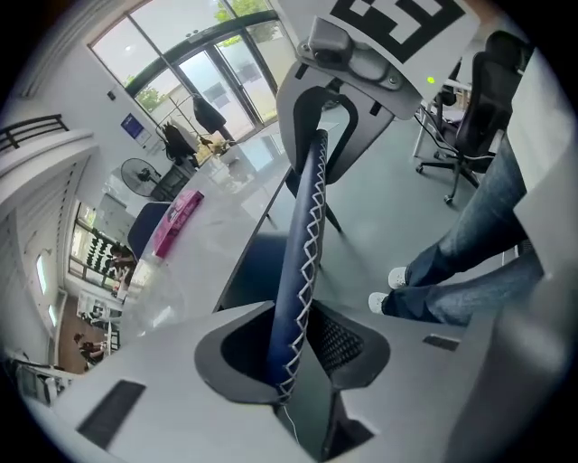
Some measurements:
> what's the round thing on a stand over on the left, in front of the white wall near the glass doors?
it's an electric fan.
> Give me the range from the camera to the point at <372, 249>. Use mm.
Close to 851 mm.
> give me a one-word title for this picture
gripped
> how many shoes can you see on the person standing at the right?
two shoes
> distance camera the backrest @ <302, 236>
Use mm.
About 92 mm.
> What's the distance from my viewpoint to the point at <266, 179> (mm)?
289 mm or so.
